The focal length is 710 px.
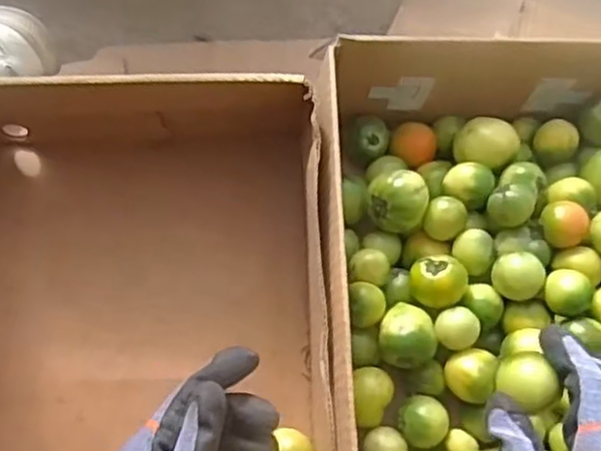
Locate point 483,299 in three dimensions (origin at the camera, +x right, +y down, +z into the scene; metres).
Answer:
(0.132, 0.054, 0.520)

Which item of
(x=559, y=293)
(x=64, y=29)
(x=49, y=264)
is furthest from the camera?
(x=64, y=29)

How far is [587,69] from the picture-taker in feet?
1.925

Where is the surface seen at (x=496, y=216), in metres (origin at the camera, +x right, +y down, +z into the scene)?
(0.144, -0.006, 0.535)

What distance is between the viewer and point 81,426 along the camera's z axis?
1.727 feet

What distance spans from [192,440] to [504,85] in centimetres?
39.4

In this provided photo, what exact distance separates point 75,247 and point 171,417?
0.236 m

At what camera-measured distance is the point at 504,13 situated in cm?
79.3

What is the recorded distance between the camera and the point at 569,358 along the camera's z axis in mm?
382

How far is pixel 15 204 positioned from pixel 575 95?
468mm

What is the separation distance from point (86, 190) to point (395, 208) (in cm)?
25.9

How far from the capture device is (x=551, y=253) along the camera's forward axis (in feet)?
1.750

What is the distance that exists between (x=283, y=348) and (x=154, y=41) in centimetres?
36.5

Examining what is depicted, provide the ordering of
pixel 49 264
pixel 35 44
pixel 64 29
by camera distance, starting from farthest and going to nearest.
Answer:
pixel 64 29, pixel 35 44, pixel 49 264

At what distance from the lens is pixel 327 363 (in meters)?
0.447

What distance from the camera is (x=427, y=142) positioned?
23.27 inches

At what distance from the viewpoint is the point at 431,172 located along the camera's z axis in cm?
57.7

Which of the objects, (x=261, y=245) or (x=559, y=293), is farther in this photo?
(x=261, y=245)

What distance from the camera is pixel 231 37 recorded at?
788 mm

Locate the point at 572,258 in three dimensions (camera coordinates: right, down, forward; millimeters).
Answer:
(200, 25, 535)

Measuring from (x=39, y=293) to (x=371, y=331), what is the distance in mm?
264

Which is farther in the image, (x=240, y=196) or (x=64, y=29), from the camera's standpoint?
(x=64, y=29)

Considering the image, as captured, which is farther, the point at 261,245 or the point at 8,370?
the point at 261,245
